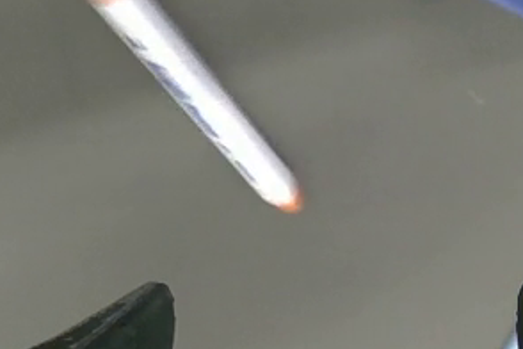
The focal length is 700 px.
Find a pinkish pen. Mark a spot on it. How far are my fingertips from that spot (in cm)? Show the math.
Where the fingertips would meet: pixel (343, 303), depth ≈ 14.9 cm
Pinkish pen: pixel (157, 43), depth ≈ 19.7 cm
Forward = object depth − fingertip depth = 19.7 − 14.9 = 4.8 cm
Right of the fingertips ≈ -5.4 cm
Down from the fingertips ≈ -6.7 cm
Distance = √(forward² + right² + down²) = √(4.8² + (-5.4)² + (-6.7)²) = 9.9 cm
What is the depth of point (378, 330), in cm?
31.2
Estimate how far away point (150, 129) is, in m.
0.22
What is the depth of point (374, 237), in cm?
28.4
